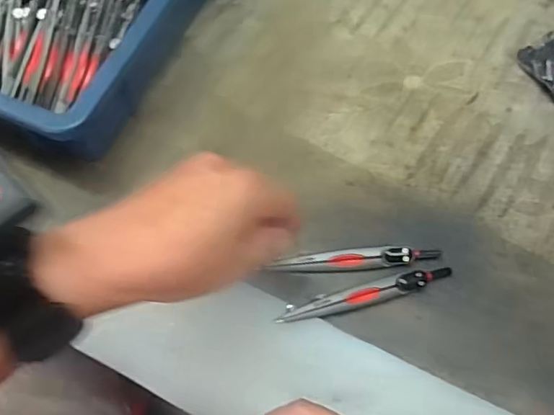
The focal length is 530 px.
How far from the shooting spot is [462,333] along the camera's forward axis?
37.1cm

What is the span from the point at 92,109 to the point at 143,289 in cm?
18.9

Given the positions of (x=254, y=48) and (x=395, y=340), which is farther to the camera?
(x=254, y=48)

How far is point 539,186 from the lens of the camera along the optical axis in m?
0.42

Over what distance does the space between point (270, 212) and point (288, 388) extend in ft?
0.50

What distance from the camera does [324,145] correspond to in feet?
1.45

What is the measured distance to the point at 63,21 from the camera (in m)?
0.40

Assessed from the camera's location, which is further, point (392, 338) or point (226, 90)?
point (226, 90)

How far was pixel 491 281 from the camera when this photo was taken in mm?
387

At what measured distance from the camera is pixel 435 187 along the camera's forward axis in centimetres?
42.2

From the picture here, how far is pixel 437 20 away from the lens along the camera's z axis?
0.50 metres

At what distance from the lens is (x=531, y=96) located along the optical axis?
45.9cm

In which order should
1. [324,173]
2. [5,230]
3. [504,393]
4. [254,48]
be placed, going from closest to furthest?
1. [5,230]
2. [504,393]
3. [324,173]
4. [254,48]

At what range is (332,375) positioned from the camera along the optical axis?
1.162ft

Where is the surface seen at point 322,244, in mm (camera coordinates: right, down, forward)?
(34, 28, 399)

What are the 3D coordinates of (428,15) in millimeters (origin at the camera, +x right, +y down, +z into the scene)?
(144, -182, 502)

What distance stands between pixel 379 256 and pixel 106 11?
0.901 ft

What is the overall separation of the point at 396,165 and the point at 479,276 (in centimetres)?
10.9

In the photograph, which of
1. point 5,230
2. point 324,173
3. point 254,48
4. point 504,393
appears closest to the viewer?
point 5,230

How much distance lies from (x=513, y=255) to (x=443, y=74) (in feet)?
0.57

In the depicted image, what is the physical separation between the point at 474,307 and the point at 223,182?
22.6 cm

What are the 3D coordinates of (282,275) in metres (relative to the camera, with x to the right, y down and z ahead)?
(0.004, 0.049, 0.380)

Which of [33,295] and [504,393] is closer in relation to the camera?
[33,295]
